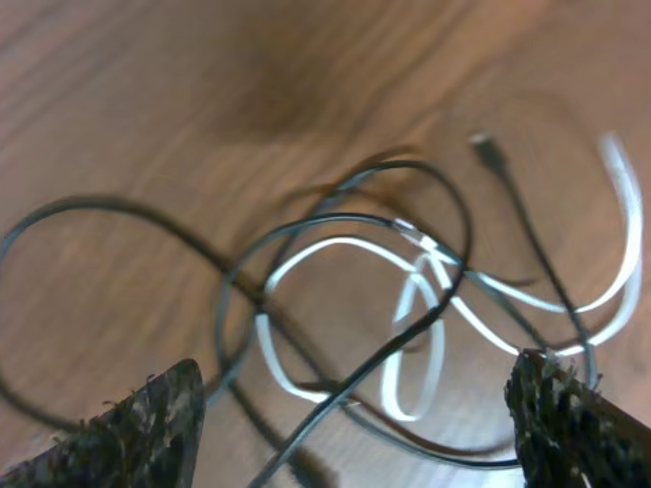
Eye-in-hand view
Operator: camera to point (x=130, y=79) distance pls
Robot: Roughly 0.291 meters from the viewpoint.
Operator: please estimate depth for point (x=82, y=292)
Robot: Roughly 0.284 meters from the viewpoint.
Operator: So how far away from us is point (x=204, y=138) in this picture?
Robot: Its depth is about 0.283 meters.
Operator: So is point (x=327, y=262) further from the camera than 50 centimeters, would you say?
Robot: no
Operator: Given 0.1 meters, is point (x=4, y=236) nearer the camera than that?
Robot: no
